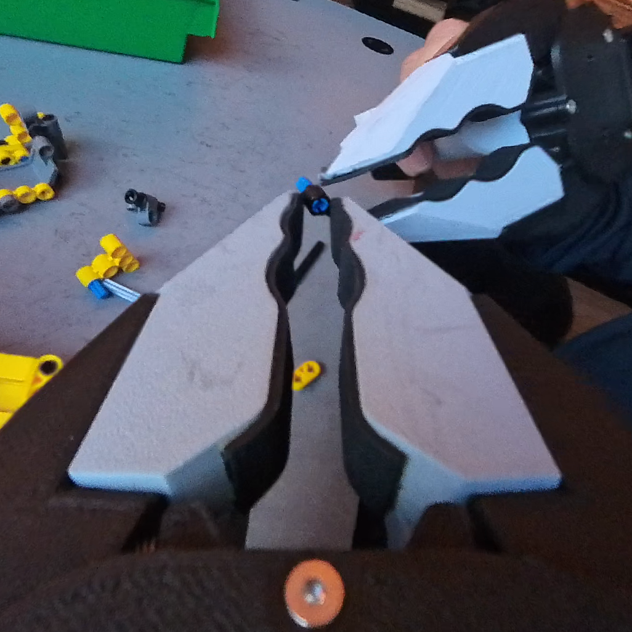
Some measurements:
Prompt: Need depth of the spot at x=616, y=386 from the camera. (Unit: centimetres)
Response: approx. 23.9 centimetres

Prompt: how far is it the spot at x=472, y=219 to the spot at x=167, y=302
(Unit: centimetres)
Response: approx. 11.9 centimetres

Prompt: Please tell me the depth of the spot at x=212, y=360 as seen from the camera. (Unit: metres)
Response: approx. 0.083 metres

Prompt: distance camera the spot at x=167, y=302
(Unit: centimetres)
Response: approx. 9.3 centimetres

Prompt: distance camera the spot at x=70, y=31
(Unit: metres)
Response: approx. 0.306 metres

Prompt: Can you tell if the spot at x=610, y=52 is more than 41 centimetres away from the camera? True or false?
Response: false

